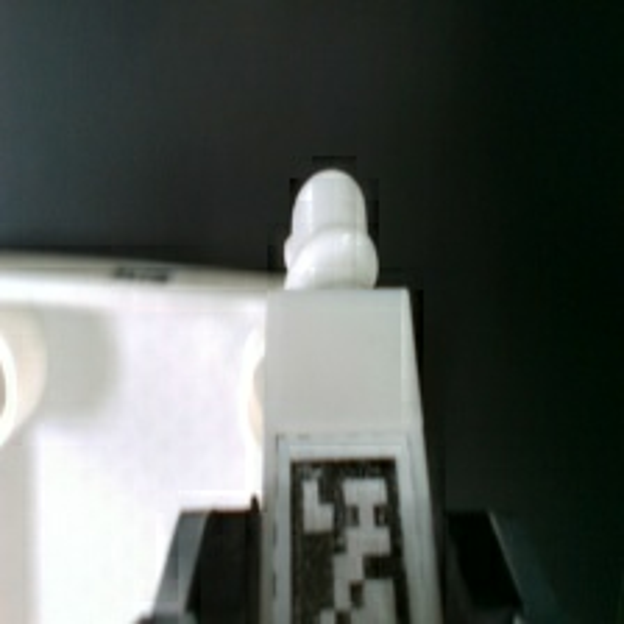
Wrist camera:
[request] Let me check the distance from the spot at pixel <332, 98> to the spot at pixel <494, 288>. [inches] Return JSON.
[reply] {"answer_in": 3.7}
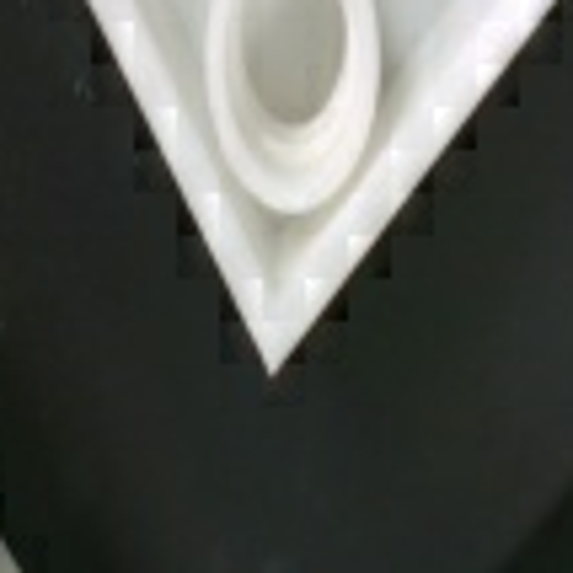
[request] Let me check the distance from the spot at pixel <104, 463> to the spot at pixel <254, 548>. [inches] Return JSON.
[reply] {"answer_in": 1.5}
